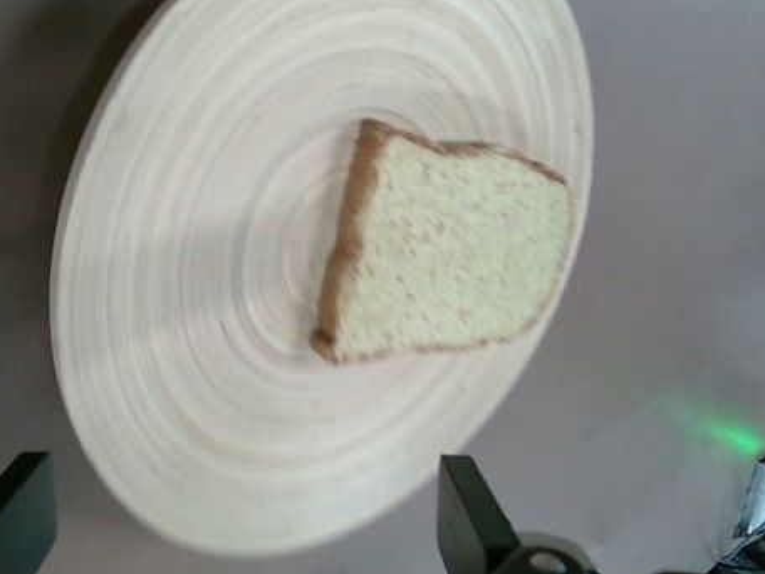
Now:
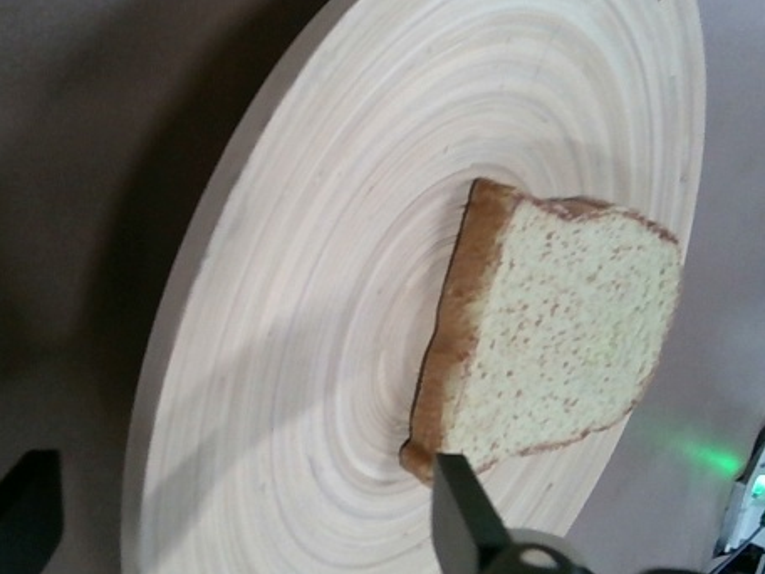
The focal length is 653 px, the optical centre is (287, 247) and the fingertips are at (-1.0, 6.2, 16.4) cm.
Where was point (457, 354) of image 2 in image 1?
[347, 256]
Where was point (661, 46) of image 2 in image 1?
[530, 15]
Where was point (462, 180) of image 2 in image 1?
[350, 119]
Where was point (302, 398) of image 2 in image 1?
[210, 276]
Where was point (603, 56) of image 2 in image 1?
[475, 23]
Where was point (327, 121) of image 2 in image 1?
[195, 62]
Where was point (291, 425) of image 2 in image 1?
[200, 294]
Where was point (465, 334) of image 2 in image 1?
[352, 239]
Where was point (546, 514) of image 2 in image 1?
[455, 414]
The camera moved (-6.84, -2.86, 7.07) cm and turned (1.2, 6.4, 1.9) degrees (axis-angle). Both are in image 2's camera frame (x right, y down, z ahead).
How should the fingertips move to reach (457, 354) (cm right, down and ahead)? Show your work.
In image 1: (347, 256)
Lens distortion: small
With the camera's turn undone = (347, 256) rotated by (-1.2, -6.4, -1.9) degrees = (274, 269)
Shift in x = 274 − 457 = -183 px
Pixels from centre = 274 − 287 = -13 px
Depth = (focal length × move right − pixels from centre × move ahead) ÷ shift = (653 × (-6.84) − (-13) × 7.07) ÷ (-183) = (-4466.52 − (-91.91)) ÷ (-183) = -4374.61 ÷ (-183) = 23.9 cm
Right of the camera = (x − centre x) × depth ÷ focal length = (457 − 287) × 23.9 ÷ 653 = 6.2 cm
Down from the camera = (y − centre y) × depth ÷ focal length = (354 − 247) × 23.9 ÷ 653 = 3.9 cm
Offset = (right, down, depth) − fingertips = (6.2, 3.9, 23.9) − (-1.0, 6.2, 16.4) = (7.2, -2.3, 7.5) cm
Between the fingers? no
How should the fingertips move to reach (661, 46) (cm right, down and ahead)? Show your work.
In image 1: (530, 15)
Lens distortion: small
With the camera's turn undone = (530, 15) rotated by (-1.2, -6.4, -1.9) degrees = (441, 31)
Shift in x = 441 − 661 = -220 px
Pixels from centre = 441 − 287 = 154 px
Depth = (focal length × move right − pixels from centre × move ahead) ÷ shift = (653 × (-6.84) − 154 × 7.07) ÷ (-220) = (-4466.52 − 1088.78) ÷ (-220) = -5555.3 ÷ (-220) = 25.3 cm
Right of the camera ≈ 14.7 cm
Down from the camera ≈ -7.9 cm
Offset = (right, down, depth) − fingertips = (14.7, -7.9, 25.3) − (-1.0, 6.2, 16.4) = (15.7, -14.1, 8.9) cm
Between the fingers? no
